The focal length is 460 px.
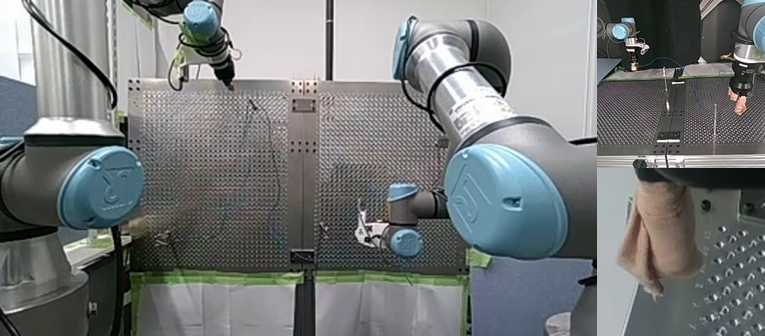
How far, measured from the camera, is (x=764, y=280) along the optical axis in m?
0.408

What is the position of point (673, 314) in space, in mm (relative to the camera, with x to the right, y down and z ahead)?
(-6, 50, 373)

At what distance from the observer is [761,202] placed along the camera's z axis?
46.5 centimetres

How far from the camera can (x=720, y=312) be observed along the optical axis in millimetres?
380

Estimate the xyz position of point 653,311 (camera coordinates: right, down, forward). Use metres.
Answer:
(-0.021, 0.047, 0.372)

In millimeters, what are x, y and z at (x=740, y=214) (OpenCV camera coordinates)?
(58, -37, 450)

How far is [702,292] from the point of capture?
389 millimetres

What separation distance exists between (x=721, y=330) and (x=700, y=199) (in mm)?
148

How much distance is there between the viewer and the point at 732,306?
0.385 metres

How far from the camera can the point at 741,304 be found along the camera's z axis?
1.271 feet

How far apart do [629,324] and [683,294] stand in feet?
0.171

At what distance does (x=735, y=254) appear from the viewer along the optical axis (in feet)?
1.383

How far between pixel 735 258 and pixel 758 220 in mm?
55

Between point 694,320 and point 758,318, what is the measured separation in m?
0.054

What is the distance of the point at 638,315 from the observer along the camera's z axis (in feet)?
1.208

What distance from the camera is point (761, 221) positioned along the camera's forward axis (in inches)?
17.71
